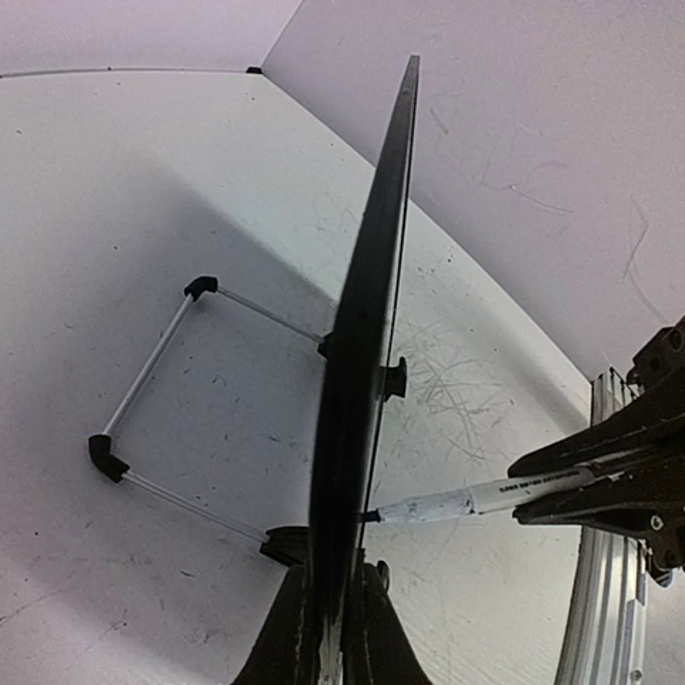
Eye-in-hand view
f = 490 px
| end effector tip to the marker distance | 7.3 cm |
